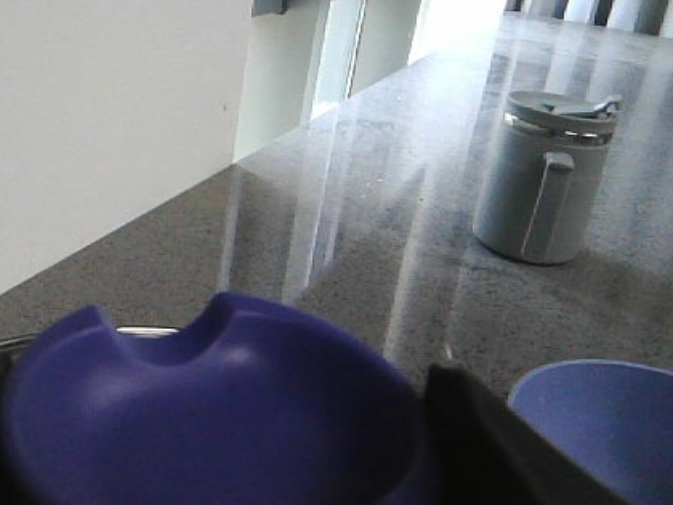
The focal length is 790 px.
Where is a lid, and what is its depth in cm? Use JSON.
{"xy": [544, 109], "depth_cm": 64.5}
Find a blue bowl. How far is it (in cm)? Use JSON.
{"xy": [242, 456], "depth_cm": 10.2}
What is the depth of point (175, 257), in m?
0.575
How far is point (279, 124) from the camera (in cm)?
167.4
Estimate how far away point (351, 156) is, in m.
0.839
